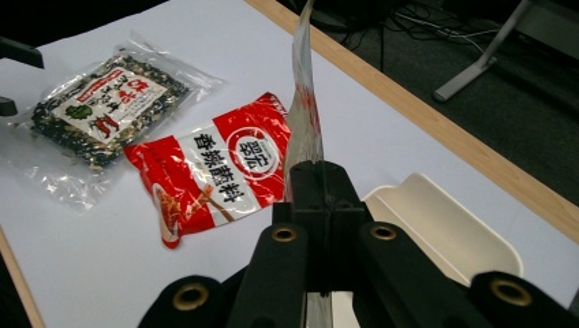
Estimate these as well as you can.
> Depth reading at point x=231, y=53?
approximately 20.2 inches
> Depth reading at point x=485, y=101?
approximately 58.0 inches
> Depth reading at point x=462, y=135?
approximately 18.7 inches
